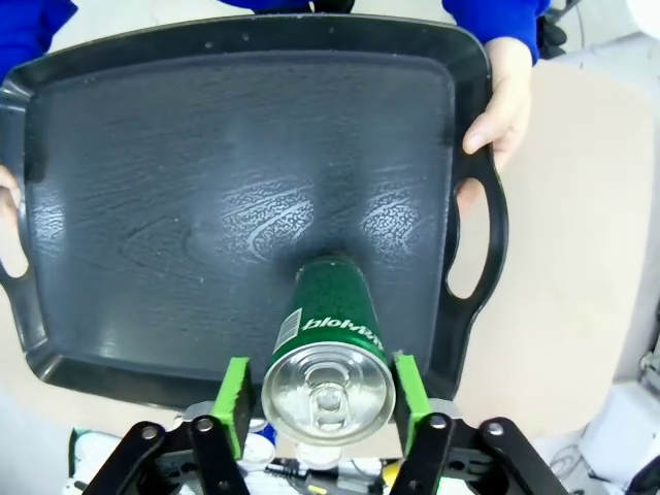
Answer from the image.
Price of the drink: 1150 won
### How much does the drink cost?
1150 won

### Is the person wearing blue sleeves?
Yes, the sleeves are blue.

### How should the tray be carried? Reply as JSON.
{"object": "tray", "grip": "both side handles", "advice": "keep it level"}

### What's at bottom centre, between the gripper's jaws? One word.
Can

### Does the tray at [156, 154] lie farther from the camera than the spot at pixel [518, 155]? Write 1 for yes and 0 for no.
0

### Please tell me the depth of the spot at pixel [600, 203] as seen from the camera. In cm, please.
43.6 cm

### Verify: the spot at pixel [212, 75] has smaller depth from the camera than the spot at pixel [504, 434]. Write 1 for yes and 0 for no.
0

